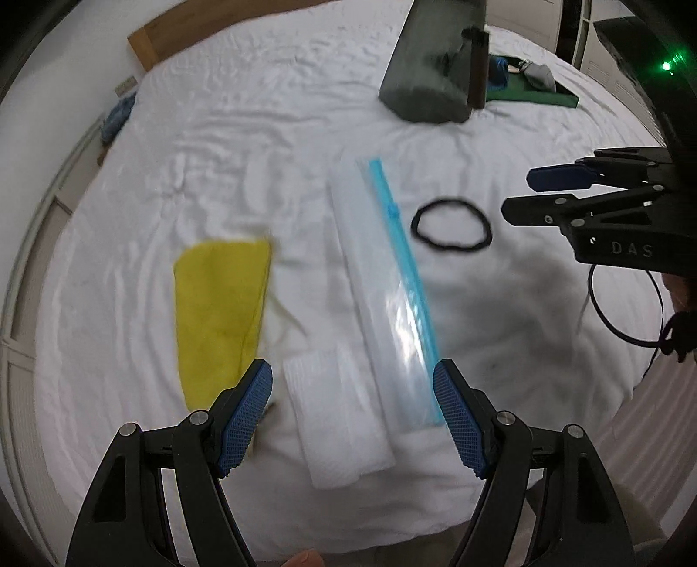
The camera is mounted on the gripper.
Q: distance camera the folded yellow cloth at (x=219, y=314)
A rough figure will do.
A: 9 in
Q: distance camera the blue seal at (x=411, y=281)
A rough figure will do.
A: 9 in
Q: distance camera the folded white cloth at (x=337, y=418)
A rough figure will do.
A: 7 in
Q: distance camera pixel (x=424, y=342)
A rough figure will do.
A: 8 in
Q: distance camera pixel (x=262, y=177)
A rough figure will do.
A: 12 in
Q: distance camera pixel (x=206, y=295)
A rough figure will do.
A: 9 in
